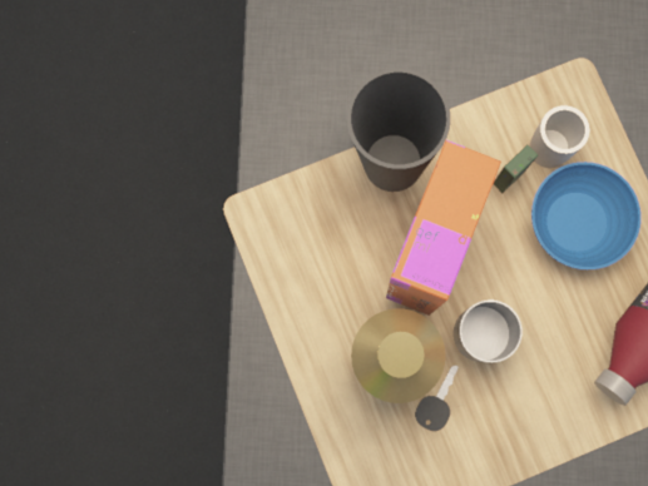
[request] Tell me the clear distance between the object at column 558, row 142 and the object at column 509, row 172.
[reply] 1.2 centimeters
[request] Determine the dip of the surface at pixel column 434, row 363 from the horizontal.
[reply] 53°
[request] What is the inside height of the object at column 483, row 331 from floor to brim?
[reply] 4.3 centimeters
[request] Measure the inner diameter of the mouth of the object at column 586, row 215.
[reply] 8.6 centimeters
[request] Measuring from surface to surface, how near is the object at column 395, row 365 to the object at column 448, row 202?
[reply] 1.0 centimeters
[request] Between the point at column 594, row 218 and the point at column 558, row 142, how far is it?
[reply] 7.4 centimeters
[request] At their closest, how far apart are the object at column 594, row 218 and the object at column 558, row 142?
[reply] 0.5 centimeters
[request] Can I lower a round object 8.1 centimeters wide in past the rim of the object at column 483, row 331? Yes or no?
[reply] No
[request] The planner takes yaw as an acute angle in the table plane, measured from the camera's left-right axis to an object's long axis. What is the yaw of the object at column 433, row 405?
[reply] 62°
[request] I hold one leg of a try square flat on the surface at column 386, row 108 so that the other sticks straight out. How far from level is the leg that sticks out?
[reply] 6°
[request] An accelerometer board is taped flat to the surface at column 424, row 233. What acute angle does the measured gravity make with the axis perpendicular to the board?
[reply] 0°
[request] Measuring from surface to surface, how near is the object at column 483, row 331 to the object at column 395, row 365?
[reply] 1.9 centimeters
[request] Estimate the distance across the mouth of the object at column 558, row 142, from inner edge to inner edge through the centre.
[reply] 3.3 centimeters
